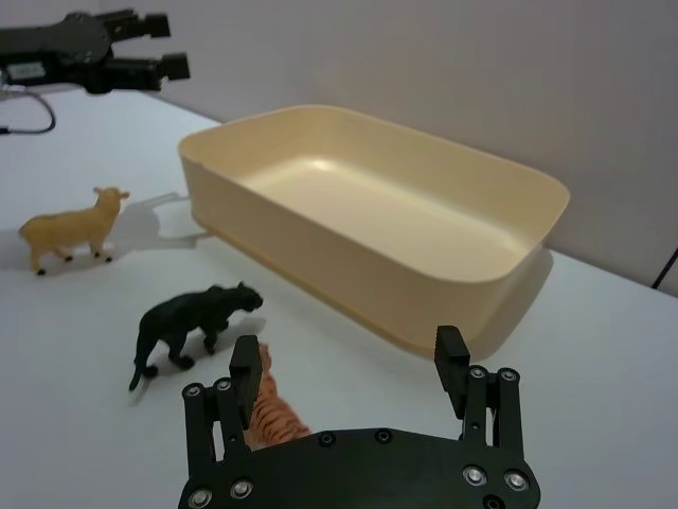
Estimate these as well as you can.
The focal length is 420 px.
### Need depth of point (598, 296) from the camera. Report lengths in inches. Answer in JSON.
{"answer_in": 16.1}

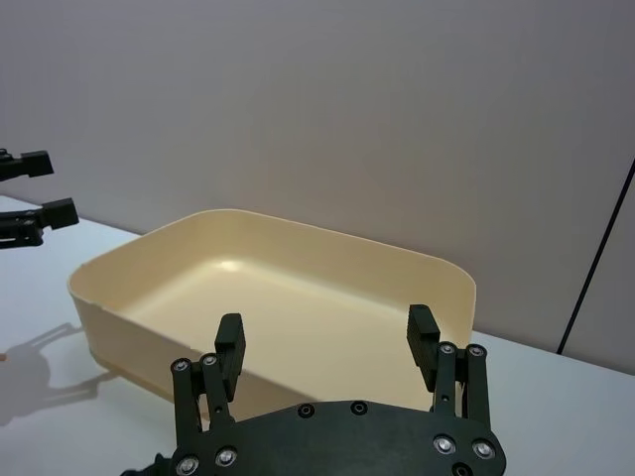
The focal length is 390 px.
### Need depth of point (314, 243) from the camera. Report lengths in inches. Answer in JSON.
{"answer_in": 19.6}

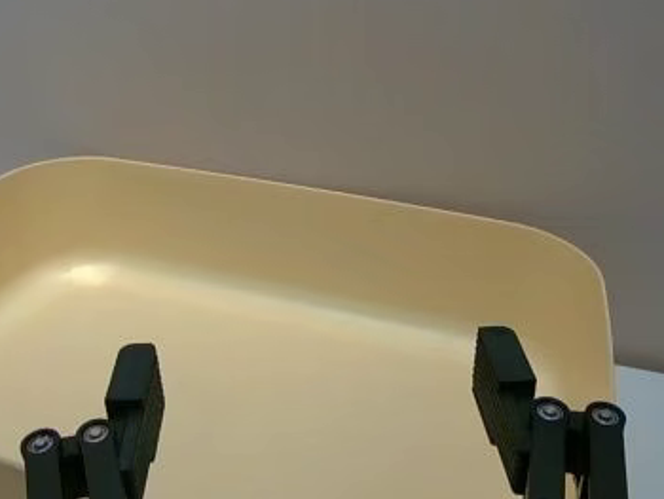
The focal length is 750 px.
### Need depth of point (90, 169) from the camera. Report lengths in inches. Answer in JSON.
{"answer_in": 19.2}

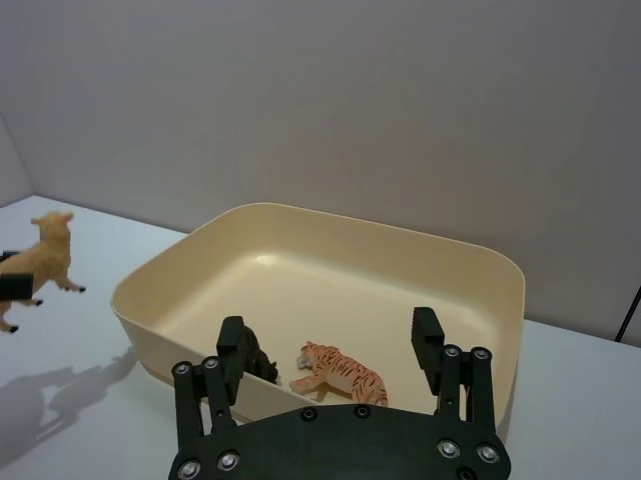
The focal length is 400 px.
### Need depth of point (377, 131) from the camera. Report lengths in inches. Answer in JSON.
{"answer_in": 16.8}

